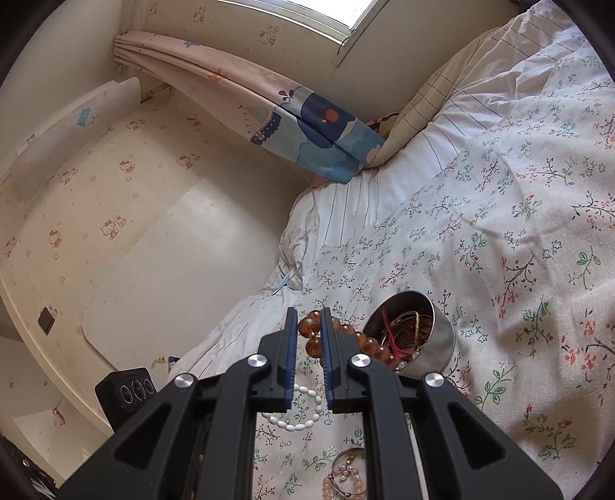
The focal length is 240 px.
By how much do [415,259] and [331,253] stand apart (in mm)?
389

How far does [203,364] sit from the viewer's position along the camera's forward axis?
1.878 feet

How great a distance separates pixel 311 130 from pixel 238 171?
49.4 cm

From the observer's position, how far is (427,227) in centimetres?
34.5

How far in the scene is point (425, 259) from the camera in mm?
297

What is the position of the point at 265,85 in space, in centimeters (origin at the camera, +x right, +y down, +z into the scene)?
(-18.8, -73.7, 80.0)

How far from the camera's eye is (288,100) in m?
0.820

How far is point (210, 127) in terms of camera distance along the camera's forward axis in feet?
3.954

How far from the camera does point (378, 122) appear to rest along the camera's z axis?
0.852 m

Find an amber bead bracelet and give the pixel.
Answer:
(311, 339)

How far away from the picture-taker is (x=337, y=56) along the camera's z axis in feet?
2.379

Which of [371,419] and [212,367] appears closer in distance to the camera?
[371,419]

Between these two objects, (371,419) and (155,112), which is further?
(155,112)

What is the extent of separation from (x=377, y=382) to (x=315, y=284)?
58.0 cm

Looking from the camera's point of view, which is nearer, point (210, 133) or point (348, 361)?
point (348, 361)

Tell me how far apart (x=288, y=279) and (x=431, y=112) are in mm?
741

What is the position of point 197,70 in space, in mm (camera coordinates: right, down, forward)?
(-545, -913, 784)

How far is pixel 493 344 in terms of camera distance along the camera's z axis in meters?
0.145
